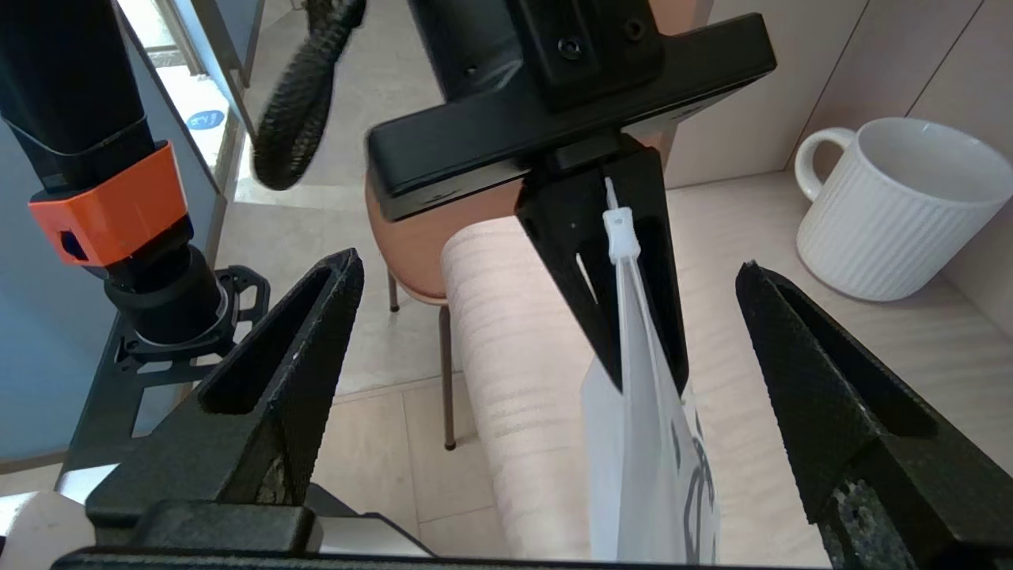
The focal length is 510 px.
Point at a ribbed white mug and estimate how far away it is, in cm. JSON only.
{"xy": [893, 205], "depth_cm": 30.2}
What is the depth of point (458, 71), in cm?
12.9
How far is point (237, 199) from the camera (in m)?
1.637
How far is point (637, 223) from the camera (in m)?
0.135
